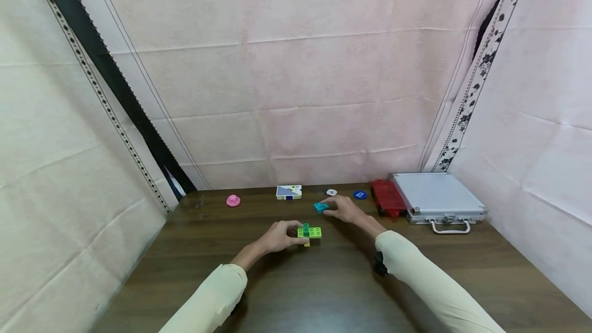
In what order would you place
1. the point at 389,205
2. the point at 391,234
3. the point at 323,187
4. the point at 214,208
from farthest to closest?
the point at 323,187 → the point at 214,208 → the point at 389,205 → the point at 391,234

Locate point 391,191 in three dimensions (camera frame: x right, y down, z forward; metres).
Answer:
(0.318, 0.095, 0.746)

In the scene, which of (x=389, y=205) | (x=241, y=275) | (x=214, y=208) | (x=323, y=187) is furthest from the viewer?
(x=323, y=187)

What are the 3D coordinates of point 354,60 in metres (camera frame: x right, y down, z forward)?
(0.142, -0.294, 0.548)

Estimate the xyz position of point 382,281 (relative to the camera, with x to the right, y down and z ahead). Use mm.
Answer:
(197, 296, 512)

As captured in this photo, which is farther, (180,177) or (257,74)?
(180,177)

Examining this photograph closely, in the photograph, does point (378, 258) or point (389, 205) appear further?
point (389, 205)

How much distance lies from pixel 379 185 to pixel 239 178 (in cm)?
50.5

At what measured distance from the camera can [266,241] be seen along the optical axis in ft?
1.68

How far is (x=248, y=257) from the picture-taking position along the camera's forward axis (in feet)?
1.52

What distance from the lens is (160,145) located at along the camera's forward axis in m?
0.69

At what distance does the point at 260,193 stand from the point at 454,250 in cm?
61.4

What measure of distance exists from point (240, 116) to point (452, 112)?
0.62 meters

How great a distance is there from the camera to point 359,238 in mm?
613

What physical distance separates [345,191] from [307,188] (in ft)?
0.49

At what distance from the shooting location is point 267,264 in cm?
57.0

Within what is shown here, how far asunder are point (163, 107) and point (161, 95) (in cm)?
4.1

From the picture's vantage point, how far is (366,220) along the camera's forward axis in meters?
0.55

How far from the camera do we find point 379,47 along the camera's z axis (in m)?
0.54

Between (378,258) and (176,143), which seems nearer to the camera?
(378,258)

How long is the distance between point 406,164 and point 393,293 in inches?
19.46

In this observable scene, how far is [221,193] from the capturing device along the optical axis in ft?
2.79

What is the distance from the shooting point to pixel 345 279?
51.6 cm
